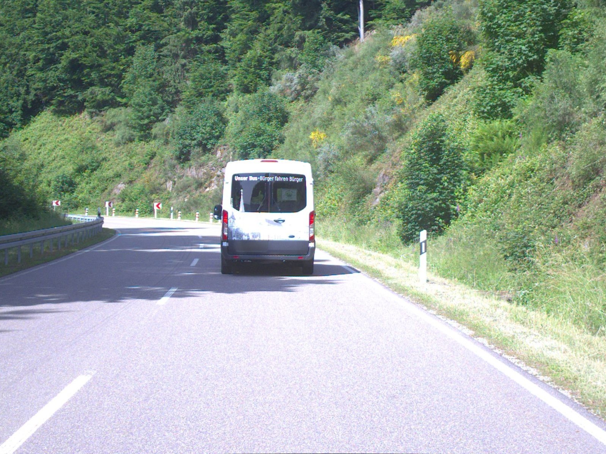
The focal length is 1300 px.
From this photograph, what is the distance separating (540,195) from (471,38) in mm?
35885

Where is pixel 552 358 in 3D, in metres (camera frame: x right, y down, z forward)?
(2.47, 1.30, 12.80)

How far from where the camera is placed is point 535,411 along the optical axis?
9.75 m

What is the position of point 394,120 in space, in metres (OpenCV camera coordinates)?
(4.62, -5.35, 65.75)

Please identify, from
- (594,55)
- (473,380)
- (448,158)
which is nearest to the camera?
(473,380)

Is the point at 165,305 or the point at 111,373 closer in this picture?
the point at 111,373

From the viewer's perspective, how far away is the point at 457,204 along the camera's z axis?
39088 mm

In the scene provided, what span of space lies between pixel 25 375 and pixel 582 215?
18.9 m

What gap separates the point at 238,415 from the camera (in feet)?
31.1

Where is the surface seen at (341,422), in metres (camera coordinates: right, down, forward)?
(0.27, 1.38, 9.22)

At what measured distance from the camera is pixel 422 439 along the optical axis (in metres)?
8.65

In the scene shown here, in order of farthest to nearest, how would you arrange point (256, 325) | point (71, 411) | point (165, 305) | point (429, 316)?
1. point (165, 305)
2. point (429, 316)
3. point (256, 325)
4. point (71, 411)

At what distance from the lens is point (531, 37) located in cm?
4508

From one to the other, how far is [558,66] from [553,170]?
805cm

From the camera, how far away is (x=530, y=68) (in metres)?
47.7

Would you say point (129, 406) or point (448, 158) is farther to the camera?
point (448, 158)

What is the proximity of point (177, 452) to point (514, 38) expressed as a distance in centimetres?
3921

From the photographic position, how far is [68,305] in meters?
19.7

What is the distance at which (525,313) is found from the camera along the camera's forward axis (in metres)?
18.4

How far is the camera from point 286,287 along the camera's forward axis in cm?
2378

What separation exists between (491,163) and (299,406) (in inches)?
1364

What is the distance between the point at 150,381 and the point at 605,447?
4.48 metres
